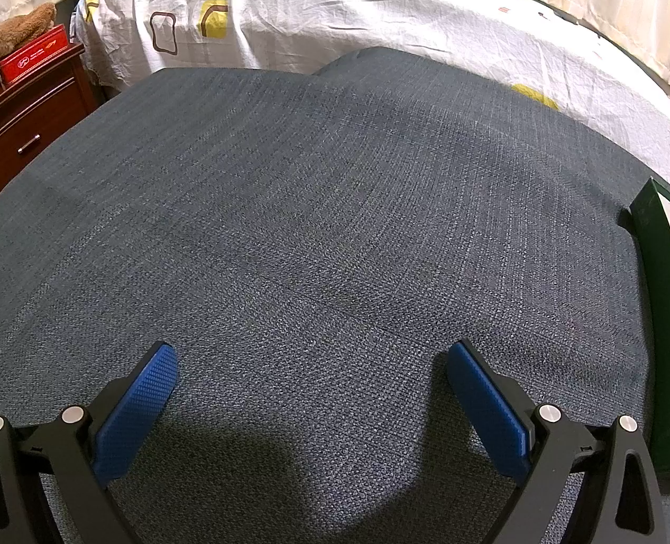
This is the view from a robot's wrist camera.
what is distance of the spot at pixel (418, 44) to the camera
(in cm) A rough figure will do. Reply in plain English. The camera is separated from the spot at pixel (418, 44) by 35 cm.
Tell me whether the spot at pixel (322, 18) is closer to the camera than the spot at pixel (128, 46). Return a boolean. true
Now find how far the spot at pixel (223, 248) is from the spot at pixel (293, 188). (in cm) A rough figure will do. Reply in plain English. The vector from the spot at pixel (293, 188) to the spot at pixel (223, 248) has a length of 5 cm.
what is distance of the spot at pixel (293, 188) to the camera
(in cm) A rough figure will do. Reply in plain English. From the lens, the spot at pixel (293, 188) is about 15 cm away.
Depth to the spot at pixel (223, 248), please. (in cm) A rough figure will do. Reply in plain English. The picture puts the spot at pixel (223, 248) at a depth of 13 cm.
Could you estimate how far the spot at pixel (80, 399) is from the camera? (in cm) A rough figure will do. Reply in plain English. From the viewpoint of this photo, the spot at pixel (80, 399) is 9 cm away.
